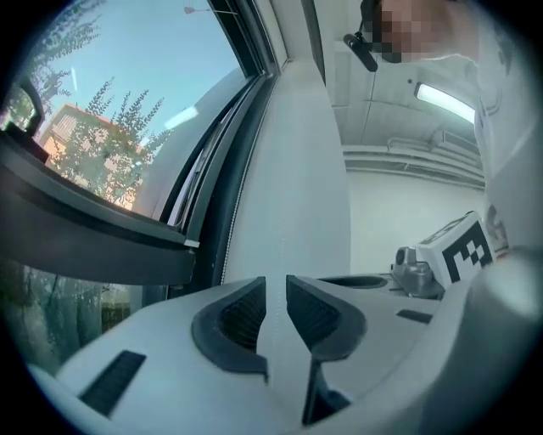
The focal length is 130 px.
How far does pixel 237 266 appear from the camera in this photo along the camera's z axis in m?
0.242

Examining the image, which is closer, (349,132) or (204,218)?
(204,218)

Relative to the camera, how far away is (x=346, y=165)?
1.759 metres

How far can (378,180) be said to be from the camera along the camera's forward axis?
5.396 ft

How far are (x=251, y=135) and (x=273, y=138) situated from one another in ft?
0.204

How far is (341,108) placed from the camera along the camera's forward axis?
1.169 metres

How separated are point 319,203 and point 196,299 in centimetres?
22.5

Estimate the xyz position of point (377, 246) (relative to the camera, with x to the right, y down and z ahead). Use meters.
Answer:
(1.360, 0.402, 1.379)

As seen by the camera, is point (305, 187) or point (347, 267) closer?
point (347, 267)

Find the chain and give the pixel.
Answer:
(281, 254)

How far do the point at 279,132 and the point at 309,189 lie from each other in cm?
21.5

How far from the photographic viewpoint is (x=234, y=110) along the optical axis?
0.980 feet

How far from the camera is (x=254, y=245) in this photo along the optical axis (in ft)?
0.814

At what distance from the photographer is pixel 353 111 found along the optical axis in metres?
1.211

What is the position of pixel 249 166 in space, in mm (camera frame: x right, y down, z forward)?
(-61, -131, 319)

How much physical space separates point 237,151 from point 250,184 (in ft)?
0.310

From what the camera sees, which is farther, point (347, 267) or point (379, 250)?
point (379, 250)

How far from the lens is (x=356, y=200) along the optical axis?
65.33 inches
